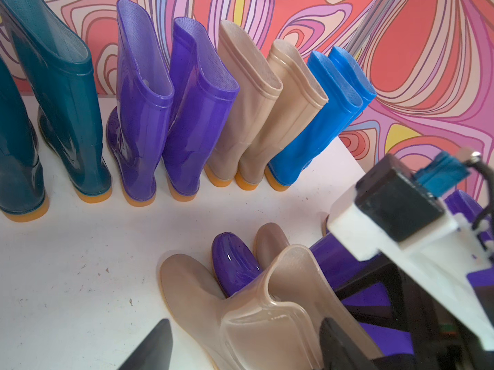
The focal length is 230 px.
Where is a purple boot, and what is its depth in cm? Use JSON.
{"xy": [207, 87], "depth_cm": 28.2}
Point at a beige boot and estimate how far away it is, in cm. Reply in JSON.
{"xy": [303, 99], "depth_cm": 38.7}
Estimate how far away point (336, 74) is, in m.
0.434
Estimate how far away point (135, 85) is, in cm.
25.3
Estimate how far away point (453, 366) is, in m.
0.116
